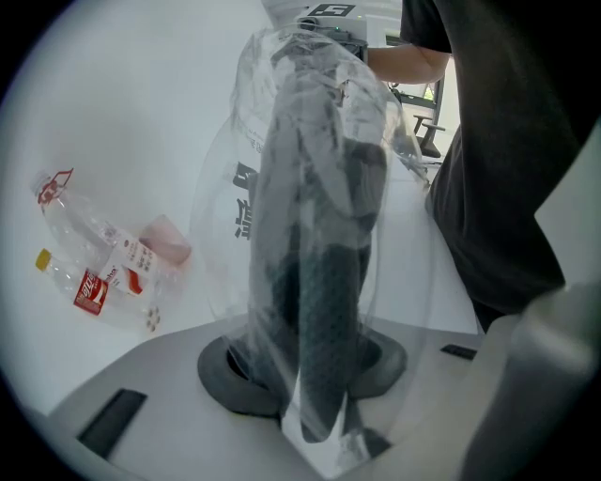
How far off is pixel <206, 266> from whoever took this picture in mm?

260 millimeters

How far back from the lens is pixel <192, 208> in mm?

345 millimeters

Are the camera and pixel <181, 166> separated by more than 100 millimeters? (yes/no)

Yes

